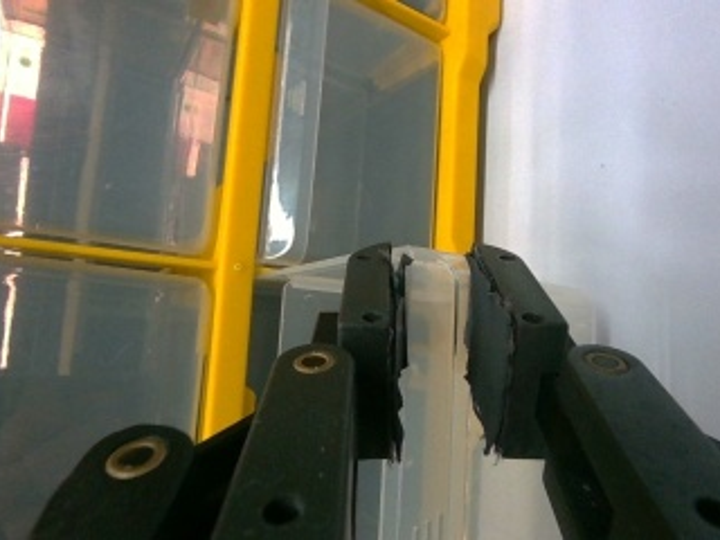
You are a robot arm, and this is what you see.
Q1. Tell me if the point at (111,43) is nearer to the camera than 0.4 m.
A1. Yes

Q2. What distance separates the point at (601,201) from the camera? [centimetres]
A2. 17.7 cm

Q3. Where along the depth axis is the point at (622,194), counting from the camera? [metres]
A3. 0.171 m

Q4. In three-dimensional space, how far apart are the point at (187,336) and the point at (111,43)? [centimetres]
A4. 9.3 cm

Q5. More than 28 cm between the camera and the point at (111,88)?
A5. No

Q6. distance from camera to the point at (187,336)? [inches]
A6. 6.2 in

